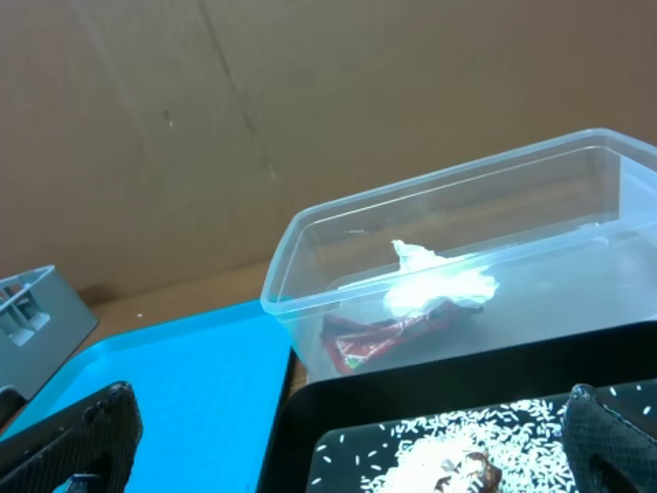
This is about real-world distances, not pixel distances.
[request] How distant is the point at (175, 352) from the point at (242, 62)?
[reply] It comes to 354 mm.
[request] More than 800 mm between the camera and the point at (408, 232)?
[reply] No
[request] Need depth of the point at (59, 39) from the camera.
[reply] Roughly 557 mm.
